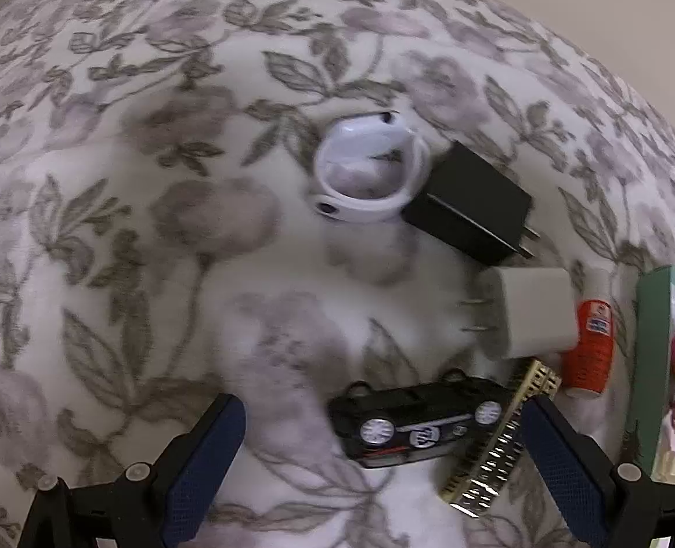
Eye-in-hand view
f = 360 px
<question>Taking 8.2 centimetres as the threshold, is the black charger seen at (469, 210) beyond it from the camera?</question>
<answer>Yes.</answer>
<question>Can you tell me whether the teal tray seen at (649, 341) or the black toy car seen at (416, 425) is closer to the camera?</question>
<answer>The black toy car.</answer>
<question>Where along the depth axis is the orange bottle seen at (591, 350), counting from the camera (cm)? Don't use digits.</question>
<answer>Fifteen centimetres.</answer>
<question>Find how much deeper the white wristband seen at (367, 176) is than the gold patterned case seen at (501, 449) in this image. [cm] Don't use digits.</question>
<answer>Five centimetres.</answer>
<question>Which one is farther, camera-wise: the white charger seen at (532, 320) or the spot at (530, 156)?</question>
<answer>The spot at (530, 156).</answer>
